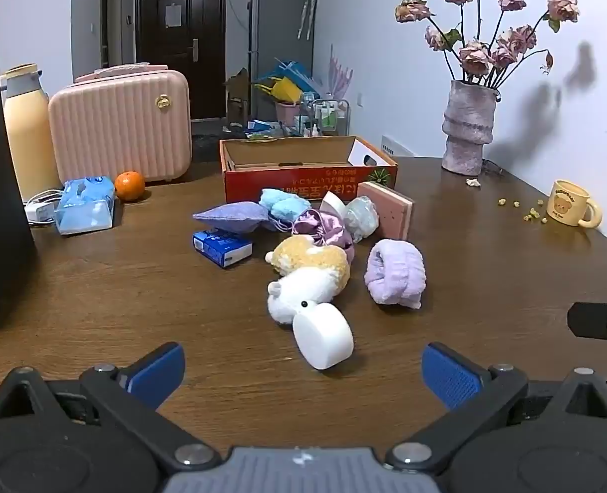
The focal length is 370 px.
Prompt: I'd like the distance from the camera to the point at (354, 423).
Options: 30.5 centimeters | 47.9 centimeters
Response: 30.5 centimeters

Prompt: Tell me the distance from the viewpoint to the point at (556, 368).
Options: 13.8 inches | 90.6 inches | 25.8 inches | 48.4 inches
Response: 13.8 inches

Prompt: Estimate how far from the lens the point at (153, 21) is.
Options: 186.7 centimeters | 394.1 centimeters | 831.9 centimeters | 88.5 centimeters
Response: 394.1 centimeters

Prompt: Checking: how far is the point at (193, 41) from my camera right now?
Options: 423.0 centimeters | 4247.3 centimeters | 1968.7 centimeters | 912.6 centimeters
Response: 423.0 centimeters

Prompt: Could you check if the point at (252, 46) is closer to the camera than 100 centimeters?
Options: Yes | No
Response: No

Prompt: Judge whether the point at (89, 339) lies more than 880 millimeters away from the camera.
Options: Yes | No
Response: No

